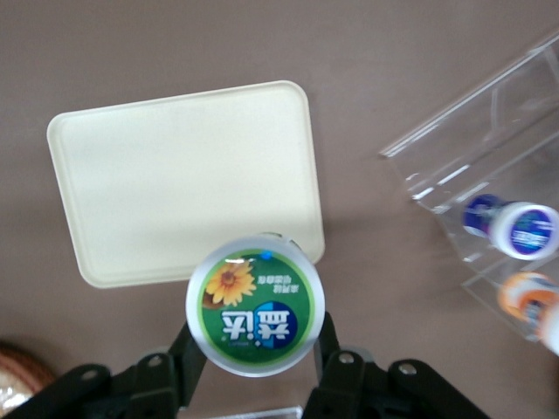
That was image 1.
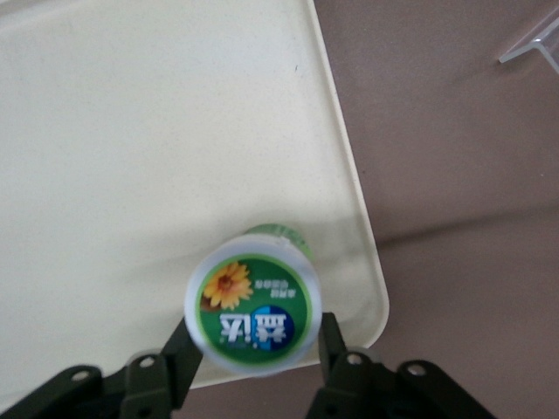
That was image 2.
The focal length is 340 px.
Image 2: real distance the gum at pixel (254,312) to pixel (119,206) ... 13.7 centimetres
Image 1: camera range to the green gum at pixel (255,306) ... 13.3 centimetres
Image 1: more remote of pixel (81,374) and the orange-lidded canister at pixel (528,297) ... The orange-lidded canister at pixel (528,297)
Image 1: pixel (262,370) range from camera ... 13.5 centimetres
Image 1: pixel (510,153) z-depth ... 46.2 centimetres
